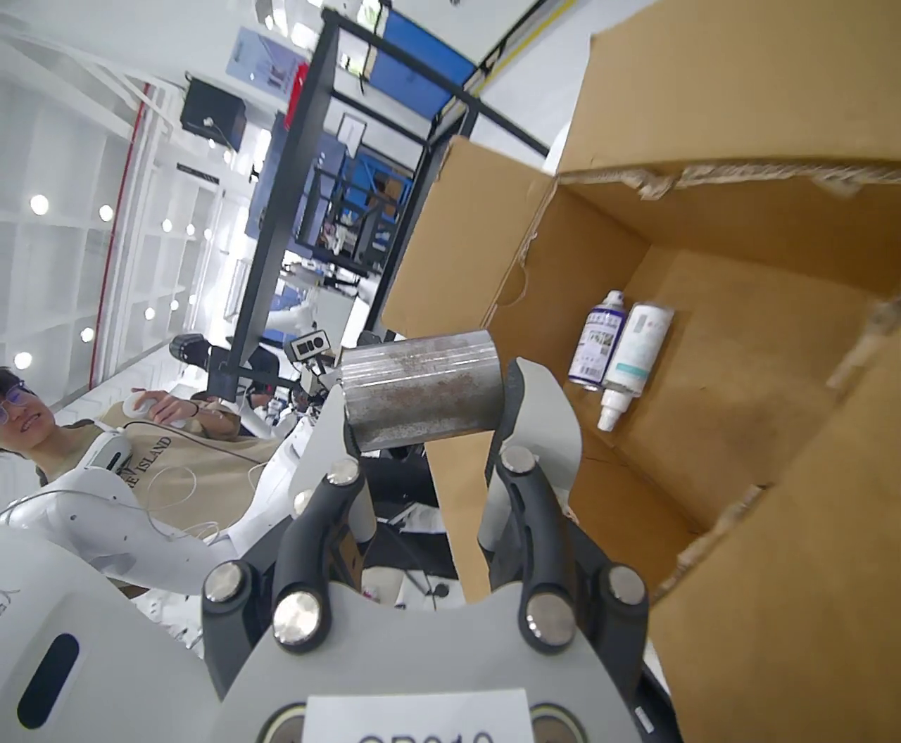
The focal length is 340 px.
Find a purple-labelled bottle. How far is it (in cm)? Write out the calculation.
Pixel: (597, 340)
Endpoints: (582, 385), (616, 290)
Size in pixels = √((616 - 582)² + (385 - 290)²) = 101 px
Actual size ≈ 12.0 cm
Depth = focal length × actual size / size in pixels = 340 × 12.0 / 101 = 40.4 cm
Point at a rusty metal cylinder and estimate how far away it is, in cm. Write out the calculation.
Pixel: (414, 384)
Endpoints: (345, 402), (502, 376)
Size in pixels = √((502 - 345)² + (402 - 376)²) = 159 px
Actual size ≈ 4.9 cm
Depth = focal length × actual size / size in pixels = 340 × 4.9 / 159 = 10.5 cm
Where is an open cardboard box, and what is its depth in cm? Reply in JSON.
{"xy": [738, 302], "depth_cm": 29.1}
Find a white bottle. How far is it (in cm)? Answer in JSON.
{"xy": [638, 347], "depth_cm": 34.5}
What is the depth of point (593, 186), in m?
0.308
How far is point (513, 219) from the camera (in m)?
0.365
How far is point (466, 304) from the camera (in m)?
0.397
